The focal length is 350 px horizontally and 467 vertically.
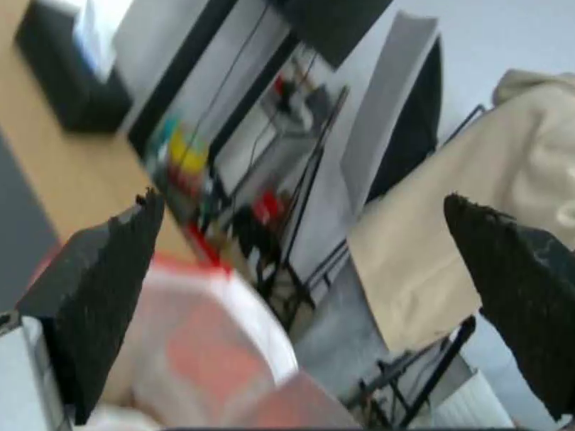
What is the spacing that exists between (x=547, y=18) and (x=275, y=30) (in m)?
2.062

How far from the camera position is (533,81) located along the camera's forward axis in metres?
0.894

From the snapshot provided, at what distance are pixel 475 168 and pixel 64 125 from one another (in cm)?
96.7

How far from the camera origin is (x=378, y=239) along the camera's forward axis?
1.006 m

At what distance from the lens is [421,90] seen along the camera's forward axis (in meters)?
1.438

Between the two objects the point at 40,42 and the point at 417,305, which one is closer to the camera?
the point at 40,42

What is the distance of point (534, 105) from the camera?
0.844 metres

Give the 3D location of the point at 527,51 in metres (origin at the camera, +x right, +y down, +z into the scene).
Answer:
(1.602, -0.825, 2.280)

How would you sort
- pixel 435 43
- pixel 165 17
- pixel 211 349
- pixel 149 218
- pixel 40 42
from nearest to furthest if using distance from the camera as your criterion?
pixel 149 218
pixel 211 349
pixel 40 42
pixel 165 17
pixel 435 43

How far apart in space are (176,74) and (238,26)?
25.0 cm

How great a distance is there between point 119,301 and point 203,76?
41.90 inches

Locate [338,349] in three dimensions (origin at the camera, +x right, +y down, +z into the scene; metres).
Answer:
(0.159, 0.310, 1.070)

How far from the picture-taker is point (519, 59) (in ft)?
7.529

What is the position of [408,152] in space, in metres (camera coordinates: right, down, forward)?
(0.576, -0.226, 1.637)

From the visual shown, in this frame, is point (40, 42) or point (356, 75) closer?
point (40, 42)

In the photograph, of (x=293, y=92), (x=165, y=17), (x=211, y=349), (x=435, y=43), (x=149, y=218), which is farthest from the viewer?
(x=293, y=92)

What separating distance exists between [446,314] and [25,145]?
101.5 cm

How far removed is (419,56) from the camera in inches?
53.57

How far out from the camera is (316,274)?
2.799 m

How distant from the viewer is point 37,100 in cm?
65.6

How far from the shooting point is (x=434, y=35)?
130.7 cm

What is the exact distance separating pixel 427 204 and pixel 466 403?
66.89 inches

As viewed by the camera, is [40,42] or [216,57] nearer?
[40,42]
